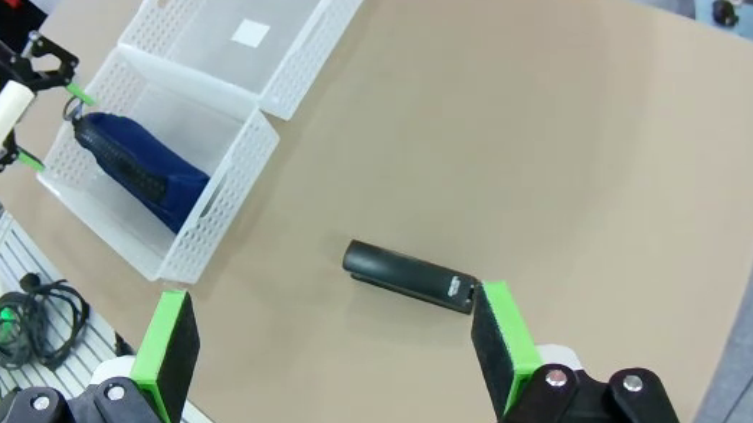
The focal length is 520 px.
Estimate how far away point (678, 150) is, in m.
0.410
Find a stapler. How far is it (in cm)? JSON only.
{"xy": [411, 276], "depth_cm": 42.5}
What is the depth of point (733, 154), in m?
0.383
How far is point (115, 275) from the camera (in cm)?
60.8
